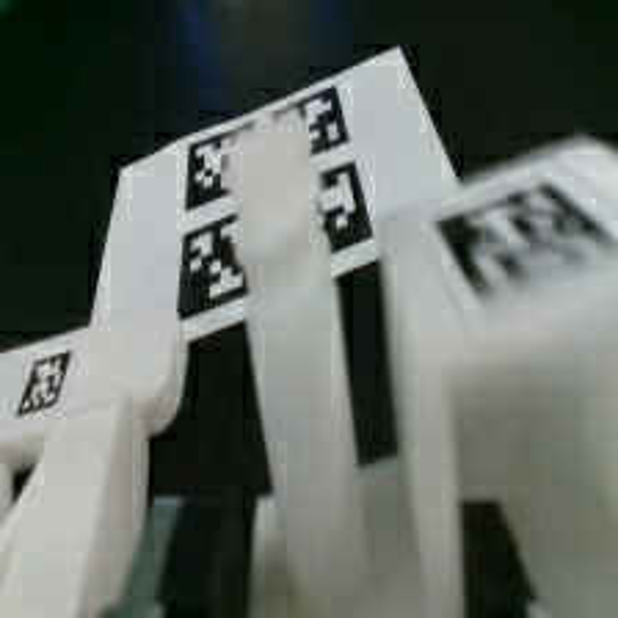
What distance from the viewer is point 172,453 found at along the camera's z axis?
0.194 m

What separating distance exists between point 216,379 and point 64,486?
0.069 metres

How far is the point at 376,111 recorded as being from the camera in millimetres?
285

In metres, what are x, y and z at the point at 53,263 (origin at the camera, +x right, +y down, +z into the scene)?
(-0.170, -0.015, 0.286)

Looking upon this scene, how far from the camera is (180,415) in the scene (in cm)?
20.2

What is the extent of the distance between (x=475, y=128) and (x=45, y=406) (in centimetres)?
23.7

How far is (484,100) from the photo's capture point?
26.6 centimetres

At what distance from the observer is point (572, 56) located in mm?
267

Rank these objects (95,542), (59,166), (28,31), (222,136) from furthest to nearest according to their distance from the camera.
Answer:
1. (28,31)
2. (59,166)
3. (222,136)
4. (95,542)

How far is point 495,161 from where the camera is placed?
9.35 inches

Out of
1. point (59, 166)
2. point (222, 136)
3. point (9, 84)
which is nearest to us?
point (222, 136)

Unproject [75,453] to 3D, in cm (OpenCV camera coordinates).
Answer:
(-8.9, 3.2, 16.4)

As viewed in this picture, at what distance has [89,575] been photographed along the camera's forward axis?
0.143 meters

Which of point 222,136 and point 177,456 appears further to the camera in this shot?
point 222,136

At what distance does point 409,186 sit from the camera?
0.796 feet

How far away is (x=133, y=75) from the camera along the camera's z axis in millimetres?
401

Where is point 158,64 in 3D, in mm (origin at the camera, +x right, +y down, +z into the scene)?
(-142, -124, 402)

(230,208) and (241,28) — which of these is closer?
(230,208)

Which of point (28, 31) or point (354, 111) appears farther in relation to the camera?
point (28, 31)

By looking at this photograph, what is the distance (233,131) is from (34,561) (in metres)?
0.211

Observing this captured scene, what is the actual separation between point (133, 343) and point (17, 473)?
60 mm

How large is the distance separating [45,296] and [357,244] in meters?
0.194

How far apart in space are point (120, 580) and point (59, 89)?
0.367 m
